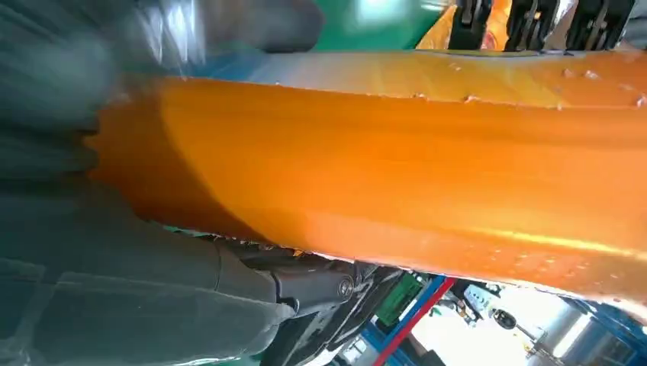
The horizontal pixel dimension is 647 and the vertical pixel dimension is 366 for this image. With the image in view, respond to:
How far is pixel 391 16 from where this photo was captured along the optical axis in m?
0.356

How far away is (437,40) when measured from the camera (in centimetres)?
44.2

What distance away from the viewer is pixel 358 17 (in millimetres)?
322
